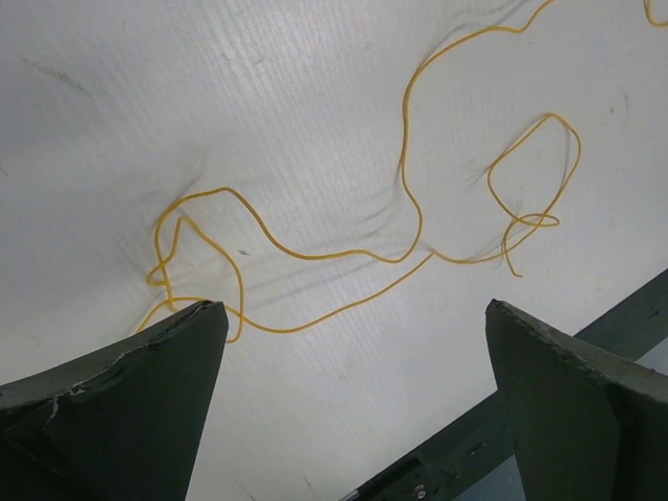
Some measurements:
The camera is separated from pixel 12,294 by 22.4 cm.
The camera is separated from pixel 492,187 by 32.1 cm.
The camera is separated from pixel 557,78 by 30.6 cm.
